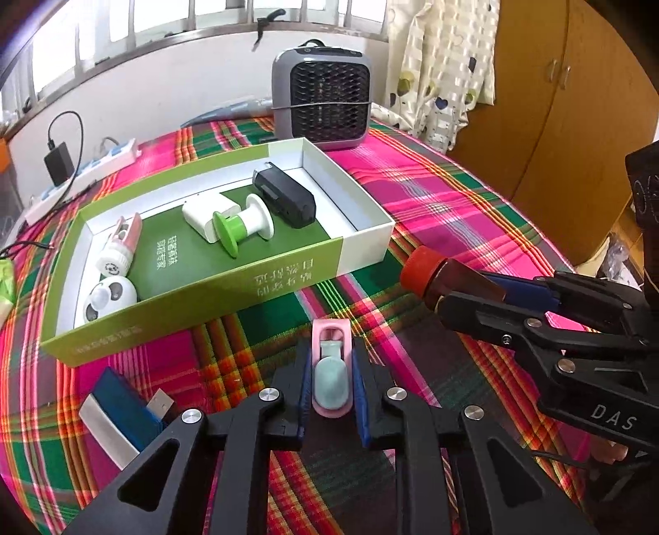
Checking: how far is point x=358, y=351 from my camera right now? Reply in plain English. -> I'd estimate 4.1 inches.
Which has more distance from the camera: point x=201, y=316 or the pink clip seen at x=330, y=373? Reply in plain English. -> The farther one is point x=201, y=316.
How much farther than point x=258, y=350 is point x=232, y=133 from the camera? Reply in plain English. -> Approximately 7.8 inches.
Can you tell me whether point x=164, y=346 or point x=464, y=419 is closer to the camera? Reply in plain English. -> It looks like point x=464, y=419 is nearer.
i need the depth for point x=502, y=324
Reply in plain English. -> Approximately 3.4 inches.
